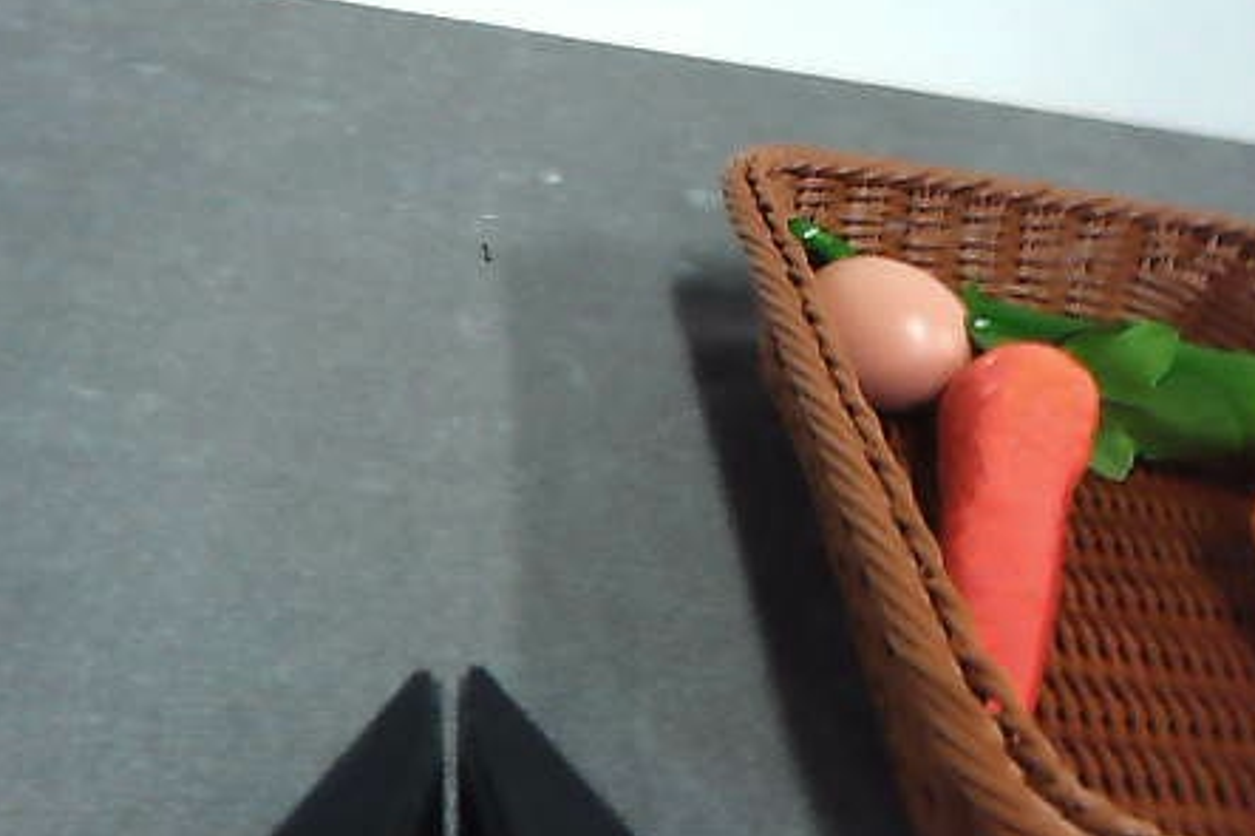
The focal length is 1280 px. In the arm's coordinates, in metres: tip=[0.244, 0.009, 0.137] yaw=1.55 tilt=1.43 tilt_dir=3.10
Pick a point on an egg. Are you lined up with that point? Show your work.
Egg: pixel (893, 330)
Going straight down, the gripper lands: below the picture
Error right in the picture ≈ 0.137 m
Error up in the picture ≈ 0.245 m
Picture right, in the arm's axes = (cos(yaw), sin(yaw)) = (cos(1.55), sin(1.55)) = (0.021, 1.000)
Picture up, in the arm's axes = (-sin(yaw), cos(yaw)) = (-1.000, 0.021)
Move = error right × picture right + error up × picture up = 0.137 × (0.021, 1.000) + 0.245 × (-1.000, 0.021) = (-0.242, 0.142) m
New position = tip + move = (0.244, 0.009) + (-0.242, 0.142) = (0.002, 0.151) m
Distance to move = √((-0.242)² + 0.142²) = 0.281 m
Lined up (within 0.02 m)? 0.281 ≥ 0.02, so no
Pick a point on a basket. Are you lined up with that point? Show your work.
Basket: pixel (856, 420)
Going straight down, the gripper lands: below the picture
Error right in the picture ≈ 0.096 m
Error up in the picture ≈ 0.157 m
Picture right, in the arm's axes = (cos(yaw), sin(yaw)) = (cos(1.55), sin(1.55)) = (0.021, 1.000)
Picture up, in the arm's axes = (-sin(yaw), cos(yaw)) = (-1.000, 0.021)
Move = error right × picture right + error up × picture up = 0.096 × (0.021, 1.000) + 0.157 × (-1.000, 0.021) = (-0.155, 0.099) m
New position = tip + move = (0.244, 0.009) + (-0.155, 0.099) = (0.089, 0.108) m
Distance to move = √((-0.155)² + 0.099²) = 0.184 m
Lined up (within 0.02 m)? 0.184 ≥ 0.02, so no
